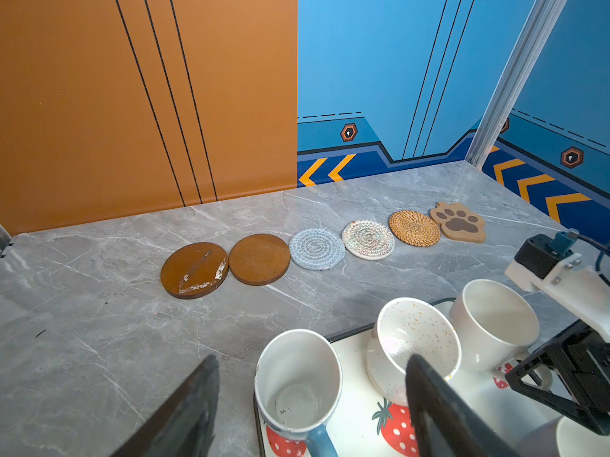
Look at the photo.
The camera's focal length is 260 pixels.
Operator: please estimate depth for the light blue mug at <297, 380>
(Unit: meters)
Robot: 0.32 meters
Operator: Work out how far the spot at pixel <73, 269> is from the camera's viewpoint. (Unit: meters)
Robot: 0.46 meters
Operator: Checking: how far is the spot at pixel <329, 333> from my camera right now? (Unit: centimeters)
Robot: 38 centimeters
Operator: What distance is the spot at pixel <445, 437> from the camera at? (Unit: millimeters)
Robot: 71 millimeters
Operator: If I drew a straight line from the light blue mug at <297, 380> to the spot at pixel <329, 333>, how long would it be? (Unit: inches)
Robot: 3 inches
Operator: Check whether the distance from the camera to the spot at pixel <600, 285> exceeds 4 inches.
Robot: yes
